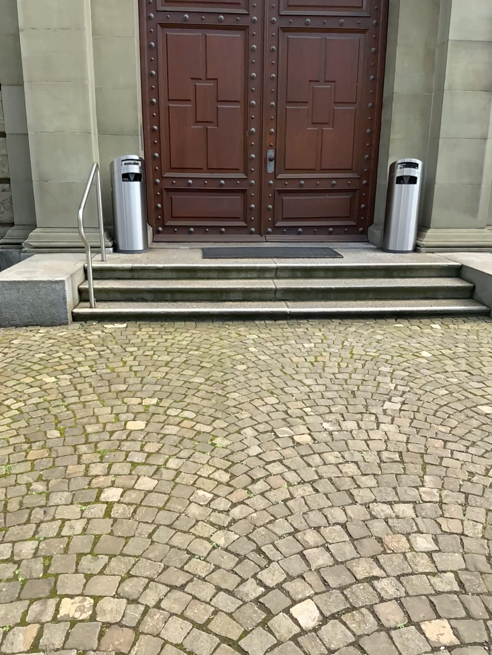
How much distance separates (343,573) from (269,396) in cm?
145

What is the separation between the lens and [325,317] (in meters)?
4.73

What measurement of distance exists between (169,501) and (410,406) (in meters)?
1.52

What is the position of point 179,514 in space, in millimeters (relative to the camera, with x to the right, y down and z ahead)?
(-263, 780, 2182)

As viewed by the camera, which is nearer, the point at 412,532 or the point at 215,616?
the point at 215,616

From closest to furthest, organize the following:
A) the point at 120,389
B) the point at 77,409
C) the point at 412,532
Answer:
the point at 412,532
the point at 77,409
the point at 120,389

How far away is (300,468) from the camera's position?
8.27ft

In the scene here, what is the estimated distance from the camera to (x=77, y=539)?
2.04 meters

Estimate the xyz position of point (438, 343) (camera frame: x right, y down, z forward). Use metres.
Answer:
(1.45, 0.17, 4.07)

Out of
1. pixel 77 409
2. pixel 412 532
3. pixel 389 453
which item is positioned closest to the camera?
pixel 412 532

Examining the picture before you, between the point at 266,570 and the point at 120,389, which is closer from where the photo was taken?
the point at 266,570

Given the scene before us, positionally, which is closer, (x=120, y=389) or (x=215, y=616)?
(x=215, y=616)

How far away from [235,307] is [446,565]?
3126mm

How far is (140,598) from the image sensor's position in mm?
1771

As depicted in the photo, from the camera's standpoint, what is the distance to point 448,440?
2717 millimetres

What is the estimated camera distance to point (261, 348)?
160 inches

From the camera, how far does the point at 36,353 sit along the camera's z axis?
3926mm

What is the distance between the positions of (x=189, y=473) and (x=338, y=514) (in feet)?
2.27

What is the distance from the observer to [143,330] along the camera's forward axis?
14.8ft

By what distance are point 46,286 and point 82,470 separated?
102 inches

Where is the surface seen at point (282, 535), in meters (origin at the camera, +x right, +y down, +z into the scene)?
(0.14, 0.82, 2.07)

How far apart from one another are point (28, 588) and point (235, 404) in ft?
5.11

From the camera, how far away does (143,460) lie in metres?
2.56
